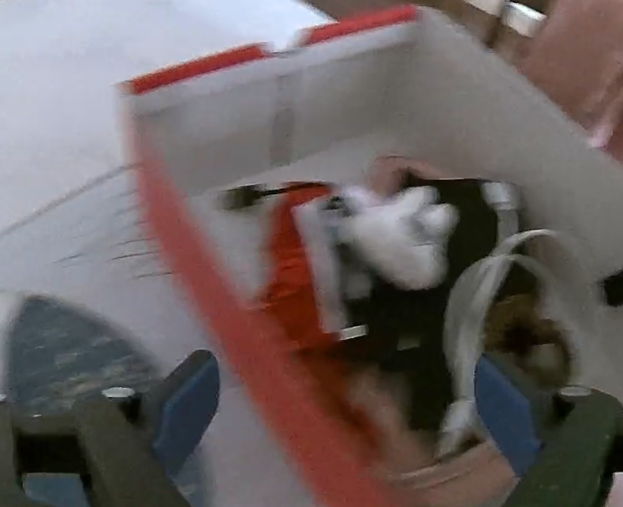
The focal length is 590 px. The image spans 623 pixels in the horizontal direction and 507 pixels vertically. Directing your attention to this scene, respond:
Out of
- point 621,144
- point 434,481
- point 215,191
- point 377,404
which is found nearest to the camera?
point 434,481

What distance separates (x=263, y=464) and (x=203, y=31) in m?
0.377

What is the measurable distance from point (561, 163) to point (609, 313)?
0.320 feet

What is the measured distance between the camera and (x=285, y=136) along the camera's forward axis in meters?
0.389

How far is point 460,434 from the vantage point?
259 millimetres

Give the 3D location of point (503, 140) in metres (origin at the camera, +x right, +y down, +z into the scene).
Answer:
(0.121, -0.071, 0.354)

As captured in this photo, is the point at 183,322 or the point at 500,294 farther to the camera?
the point at 183,322

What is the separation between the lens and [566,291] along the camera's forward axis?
354 millimetres

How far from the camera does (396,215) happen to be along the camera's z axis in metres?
0.309

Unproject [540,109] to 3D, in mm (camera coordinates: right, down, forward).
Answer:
(134, -84, 321)

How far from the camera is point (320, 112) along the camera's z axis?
0.391m

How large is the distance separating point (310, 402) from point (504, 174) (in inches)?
8.96

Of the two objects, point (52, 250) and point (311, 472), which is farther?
point (52, 250)

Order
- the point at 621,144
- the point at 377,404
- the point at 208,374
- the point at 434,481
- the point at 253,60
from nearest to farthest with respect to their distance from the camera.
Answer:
the point at 208,374, the point at 434,481, the point at 377,404, the point at 253,60, the point at 621,144

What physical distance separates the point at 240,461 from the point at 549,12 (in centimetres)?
64.1

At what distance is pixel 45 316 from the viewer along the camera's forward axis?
0.323 metres

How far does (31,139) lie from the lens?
1.314ft

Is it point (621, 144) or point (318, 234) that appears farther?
point (621, 144)

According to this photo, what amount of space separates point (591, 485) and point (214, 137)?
31.6cm

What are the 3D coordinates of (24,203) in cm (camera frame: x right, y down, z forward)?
(-19.5, -3.2, 36.6)

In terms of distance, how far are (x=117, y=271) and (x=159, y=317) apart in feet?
0.138

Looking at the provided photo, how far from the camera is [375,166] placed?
0.392m

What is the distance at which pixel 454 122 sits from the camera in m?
0.385
